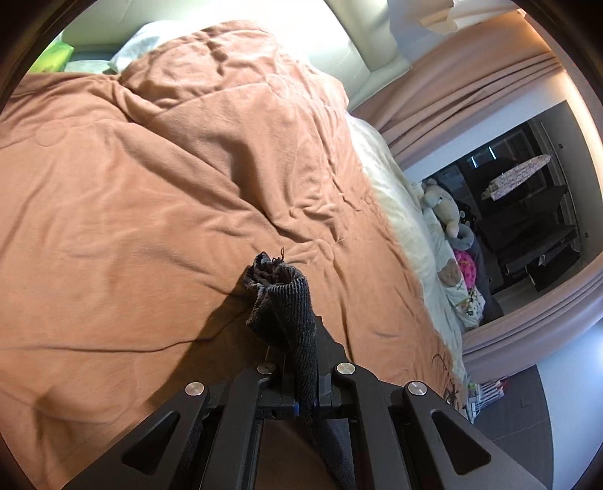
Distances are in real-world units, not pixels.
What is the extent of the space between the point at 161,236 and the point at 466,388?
6.286 feet

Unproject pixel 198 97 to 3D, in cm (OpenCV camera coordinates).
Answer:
(-13.1, -20.5, 21.6)

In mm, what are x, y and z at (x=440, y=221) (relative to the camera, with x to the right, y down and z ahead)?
(890, -250, 1295)

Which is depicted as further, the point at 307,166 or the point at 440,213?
the point at 440,213

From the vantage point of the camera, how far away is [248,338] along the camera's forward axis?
0.241 meters

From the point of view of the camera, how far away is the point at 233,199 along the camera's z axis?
11.48 inches

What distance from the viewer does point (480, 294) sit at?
1363 millimetres

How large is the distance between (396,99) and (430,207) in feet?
2.269

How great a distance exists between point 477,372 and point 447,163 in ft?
5.111

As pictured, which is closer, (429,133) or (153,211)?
(153,211)

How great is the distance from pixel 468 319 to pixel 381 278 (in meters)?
1.343

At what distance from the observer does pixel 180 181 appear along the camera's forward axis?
0.240 m

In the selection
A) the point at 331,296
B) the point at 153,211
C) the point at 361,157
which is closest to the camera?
the point at 153,211

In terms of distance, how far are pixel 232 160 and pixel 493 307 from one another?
6.807 ft

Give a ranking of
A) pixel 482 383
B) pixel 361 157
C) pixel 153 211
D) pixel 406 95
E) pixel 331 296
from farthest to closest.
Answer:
pixel 482 383 → pixel 406 95 → pixel 361 157 → pixel 331 296 → pixel 153 211

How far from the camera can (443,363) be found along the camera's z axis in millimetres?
708

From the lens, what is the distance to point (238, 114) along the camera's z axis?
0.245m

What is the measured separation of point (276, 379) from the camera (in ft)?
0.253

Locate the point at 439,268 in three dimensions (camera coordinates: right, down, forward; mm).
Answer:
(902, 58, 1343)

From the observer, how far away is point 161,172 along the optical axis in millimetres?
224

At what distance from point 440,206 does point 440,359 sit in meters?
0.959

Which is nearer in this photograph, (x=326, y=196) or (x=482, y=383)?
(x=326, y=196)

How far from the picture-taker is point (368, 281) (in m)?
0.484
